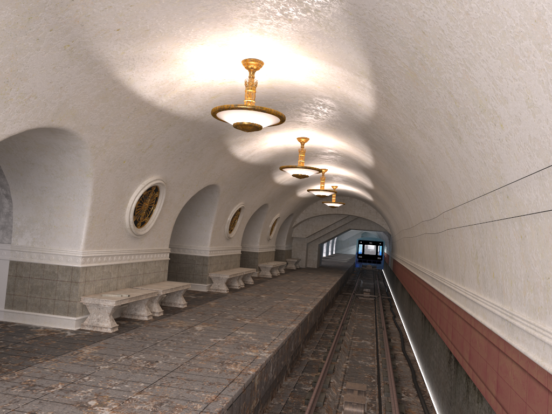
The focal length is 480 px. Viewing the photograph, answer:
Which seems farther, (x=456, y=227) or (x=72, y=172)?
(x=72, y=172)

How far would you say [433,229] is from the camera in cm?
822

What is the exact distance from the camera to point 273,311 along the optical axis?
10693mm

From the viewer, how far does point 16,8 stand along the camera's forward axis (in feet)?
14.0

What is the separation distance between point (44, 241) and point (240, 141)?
4.54 m

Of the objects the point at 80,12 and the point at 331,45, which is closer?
the point at 80,12

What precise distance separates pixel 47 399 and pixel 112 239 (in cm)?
412

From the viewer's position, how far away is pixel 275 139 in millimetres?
11195

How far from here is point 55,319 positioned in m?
7.51

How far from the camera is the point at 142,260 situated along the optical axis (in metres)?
9.48

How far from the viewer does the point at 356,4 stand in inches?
154

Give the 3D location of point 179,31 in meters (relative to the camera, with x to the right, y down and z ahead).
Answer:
(-1.11, -2.01, 5.48)

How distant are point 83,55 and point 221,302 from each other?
7.43 m

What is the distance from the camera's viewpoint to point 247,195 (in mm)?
14953

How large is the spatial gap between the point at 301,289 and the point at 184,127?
8608 millimetres

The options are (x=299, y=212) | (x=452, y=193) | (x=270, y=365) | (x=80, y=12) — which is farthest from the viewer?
(x=299, y=212)

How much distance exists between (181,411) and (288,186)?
13.8 m

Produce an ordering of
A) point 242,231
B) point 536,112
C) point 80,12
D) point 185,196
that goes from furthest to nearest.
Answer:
point 242,231 > point 185,196 > point 80,12 > point 536,112

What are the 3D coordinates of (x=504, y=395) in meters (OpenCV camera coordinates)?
(1.88, 1.55, 3.94)

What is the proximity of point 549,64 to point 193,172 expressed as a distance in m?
8.67

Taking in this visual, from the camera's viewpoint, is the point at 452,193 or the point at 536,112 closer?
the point at 536,112

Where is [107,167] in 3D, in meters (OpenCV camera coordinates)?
(-2.63, -0.61, 7.46)

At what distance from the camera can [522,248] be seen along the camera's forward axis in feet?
11.4
